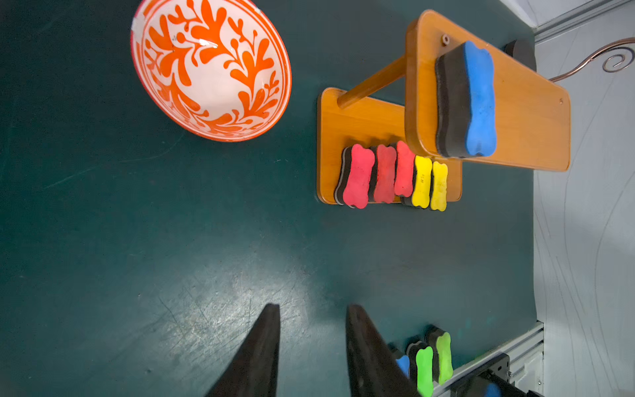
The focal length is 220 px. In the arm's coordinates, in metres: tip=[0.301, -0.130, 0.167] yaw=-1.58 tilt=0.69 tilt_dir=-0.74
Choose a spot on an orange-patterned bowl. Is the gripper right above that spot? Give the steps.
Orange-patterned bowl: pixel (210, 57)
Spot straight below the gripper: (242, 247)
Error right in the picture ≈ -0.032 m
Error up in the picture ≈ 0.170 m
Picture right, in the arm's axes = (cos(yaw), sin(yaw)) = (cos(-1.58), sin(-1.58)) = (-0.009, -1.000)
Picture up, in the arm's axes = (-sin(yaw), cos(yaw)) = (1.000, -0.009)
Move = error right × picture right + error up × picture up = -0.032 × (-0.009, -1.000) + 0.170 × (1.000, -0.009) = (0.170, 0.030) m
Target = tip + move = (0.301, -0.130) + (0.170, 0.030) = (0.471, -0.100) m
Length of the move = √(0.170² + 0.030²) = 0.173 m
Lined up (within 0.02 m)? 0.173 ≥ 0.02, so no
